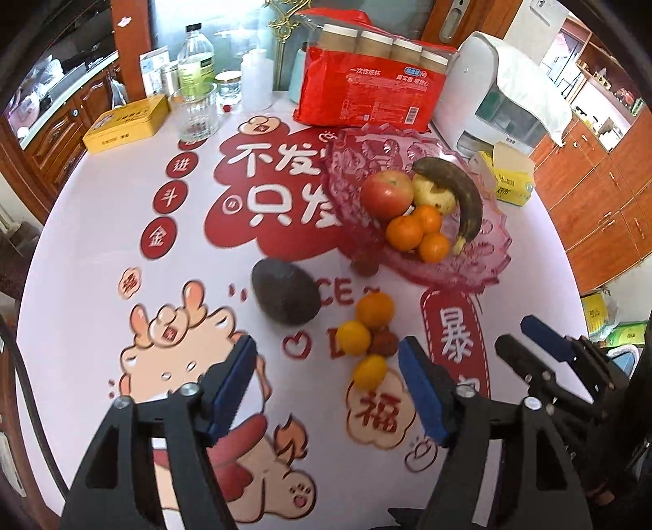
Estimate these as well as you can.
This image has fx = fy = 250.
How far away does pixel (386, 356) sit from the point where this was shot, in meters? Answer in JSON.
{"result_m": 0.236}

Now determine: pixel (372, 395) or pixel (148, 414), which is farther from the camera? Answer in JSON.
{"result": "pixel (372, 395)"}

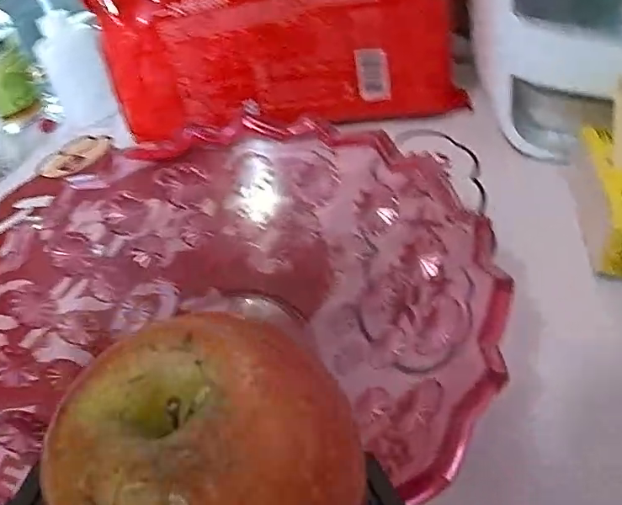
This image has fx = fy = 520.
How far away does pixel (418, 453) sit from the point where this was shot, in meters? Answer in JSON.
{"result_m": 0.164}

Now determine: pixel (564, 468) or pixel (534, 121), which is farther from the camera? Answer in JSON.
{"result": "pixel (534, 121)"}

